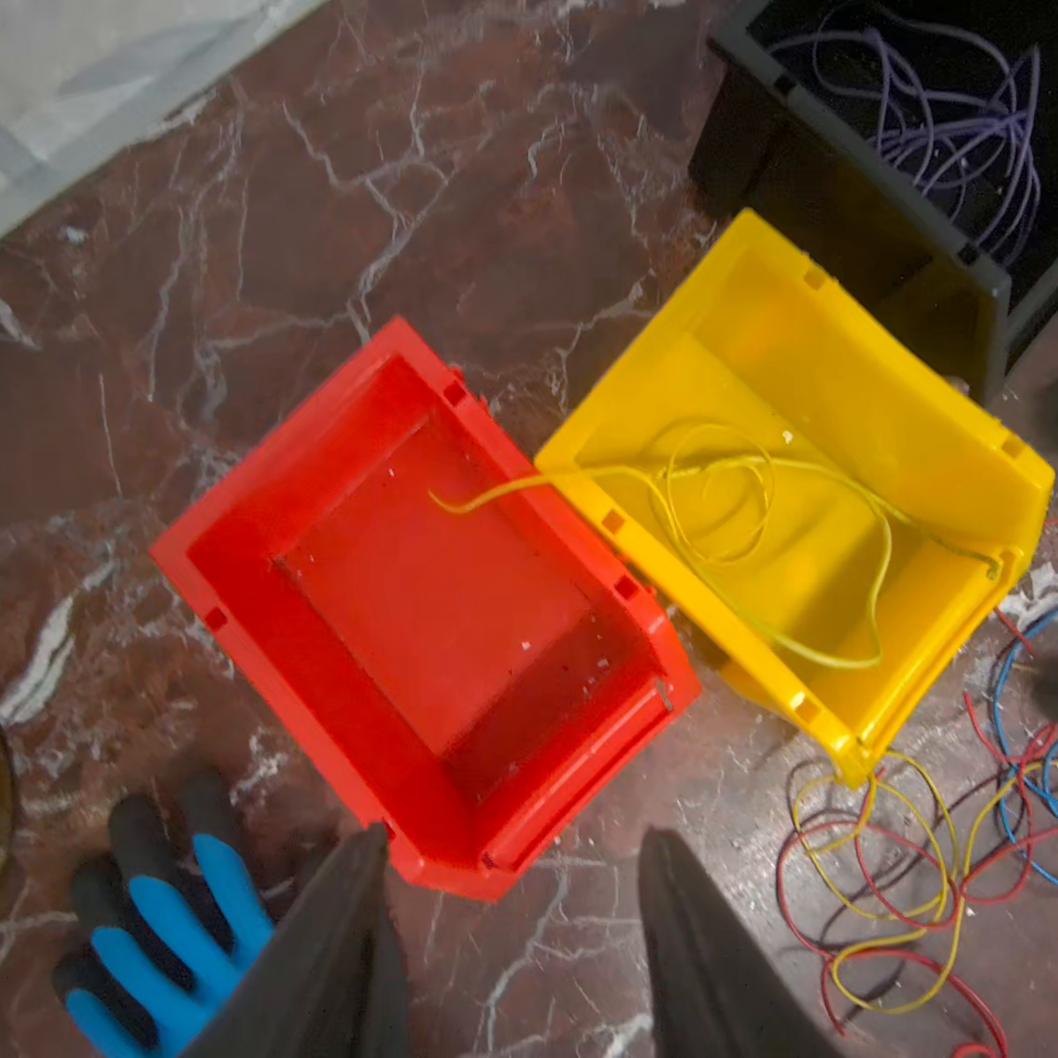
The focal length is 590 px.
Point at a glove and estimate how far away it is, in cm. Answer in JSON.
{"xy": [180, 931], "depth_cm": 24.3}
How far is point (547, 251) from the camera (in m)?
0.30
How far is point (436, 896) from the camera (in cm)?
27.1
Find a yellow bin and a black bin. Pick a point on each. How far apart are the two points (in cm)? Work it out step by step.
Yellow bin: at (762, 365), depth ≈ 27.1 cm
Black bin: at (786, 160), depth ≈ 24.4 cm
Offset in the image plane ≈ 7.3 cm
Depth offset = 27.1 - 24.4 = 2.7 cm
Total distance = √(offset in the image plane² + depth offset²) = √(7.3² + 2.7²) = 7.8 cm
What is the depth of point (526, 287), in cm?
29.7
